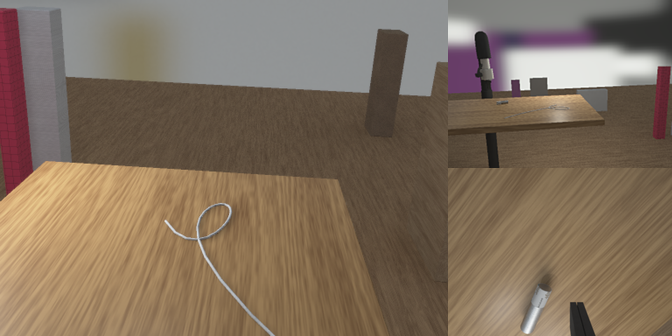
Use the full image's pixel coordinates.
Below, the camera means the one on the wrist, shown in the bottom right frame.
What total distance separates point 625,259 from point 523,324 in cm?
17.0

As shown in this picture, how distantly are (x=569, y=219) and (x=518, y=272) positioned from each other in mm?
106

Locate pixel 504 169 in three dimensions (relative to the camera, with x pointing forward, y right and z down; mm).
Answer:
(169, -71, -106)

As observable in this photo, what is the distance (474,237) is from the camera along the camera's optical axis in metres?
0.184

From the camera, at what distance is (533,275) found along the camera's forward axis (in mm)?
192

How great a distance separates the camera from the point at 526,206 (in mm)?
176

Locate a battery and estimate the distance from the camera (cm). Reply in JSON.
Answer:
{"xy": [535, 308], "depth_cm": 17.8}

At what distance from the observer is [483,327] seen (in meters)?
0.207

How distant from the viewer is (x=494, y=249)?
0.186 metres

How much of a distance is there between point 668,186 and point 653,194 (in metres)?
0.020

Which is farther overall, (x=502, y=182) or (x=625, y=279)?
(x=625, y=279)

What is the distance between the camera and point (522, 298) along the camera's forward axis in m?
0.198

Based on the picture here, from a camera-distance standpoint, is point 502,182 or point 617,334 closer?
point 502,182

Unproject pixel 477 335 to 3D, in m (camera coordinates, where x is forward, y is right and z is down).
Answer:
(0.210, -0.131, 0.134)

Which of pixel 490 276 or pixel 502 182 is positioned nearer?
pixel 502 182

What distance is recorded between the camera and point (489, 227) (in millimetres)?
181

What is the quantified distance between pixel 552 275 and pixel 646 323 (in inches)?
6.49

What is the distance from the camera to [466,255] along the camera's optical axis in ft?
0.618
